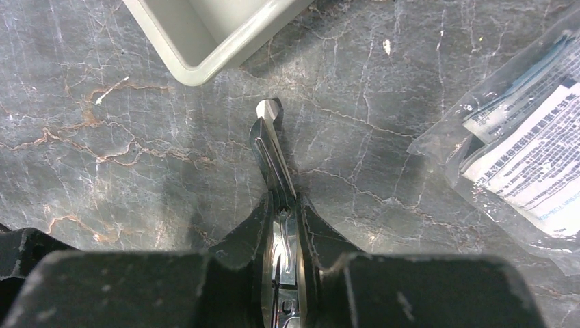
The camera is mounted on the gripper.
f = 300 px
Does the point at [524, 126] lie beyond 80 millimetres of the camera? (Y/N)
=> Y.
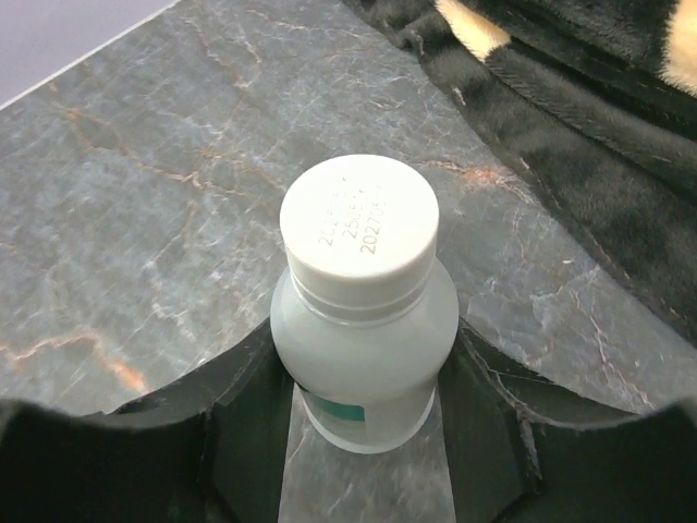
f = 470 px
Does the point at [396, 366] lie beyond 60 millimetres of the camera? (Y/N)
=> Y.
